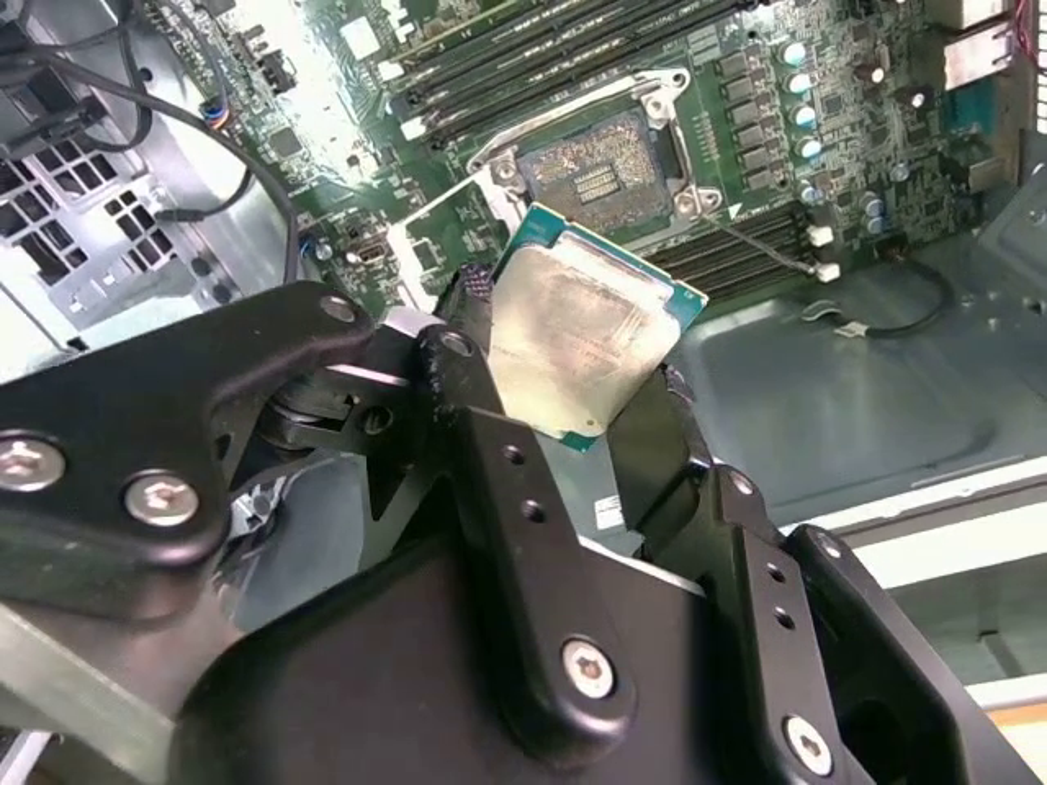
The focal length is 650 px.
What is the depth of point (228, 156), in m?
0.31
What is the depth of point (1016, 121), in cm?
25.2
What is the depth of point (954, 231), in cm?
30.6
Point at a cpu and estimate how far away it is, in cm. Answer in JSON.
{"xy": [581, 336], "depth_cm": 14.5}
